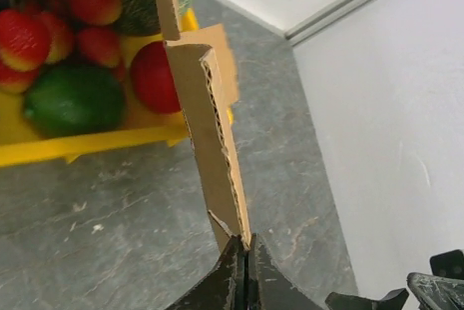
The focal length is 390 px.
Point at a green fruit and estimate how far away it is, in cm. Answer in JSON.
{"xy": [72, 100], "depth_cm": 30.3}
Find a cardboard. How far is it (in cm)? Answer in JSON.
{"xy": [201, 58], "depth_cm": 13.2}
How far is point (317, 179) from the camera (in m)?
0.72
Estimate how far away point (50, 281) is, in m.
0.31
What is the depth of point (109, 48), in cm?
33.5
